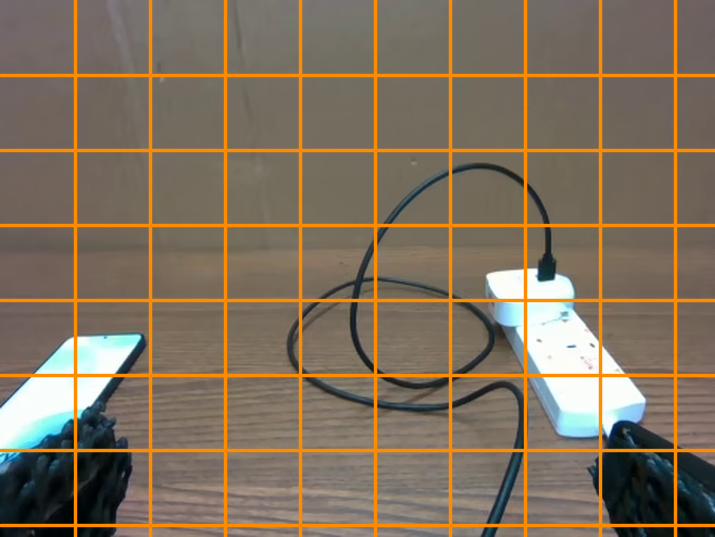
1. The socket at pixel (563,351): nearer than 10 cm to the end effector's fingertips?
Nope.
